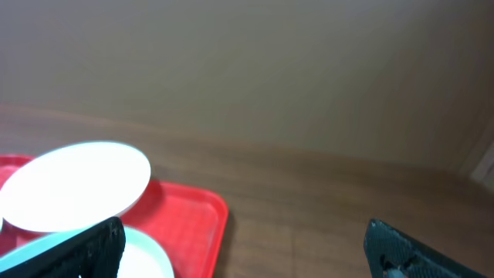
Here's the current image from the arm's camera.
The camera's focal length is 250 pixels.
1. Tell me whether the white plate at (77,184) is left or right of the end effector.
left
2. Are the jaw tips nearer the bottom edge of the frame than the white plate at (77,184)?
yes
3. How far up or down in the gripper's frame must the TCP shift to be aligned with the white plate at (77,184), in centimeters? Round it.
16 cm down
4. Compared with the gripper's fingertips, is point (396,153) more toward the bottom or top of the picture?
top
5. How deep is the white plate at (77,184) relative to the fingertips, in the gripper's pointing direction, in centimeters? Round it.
25 cm
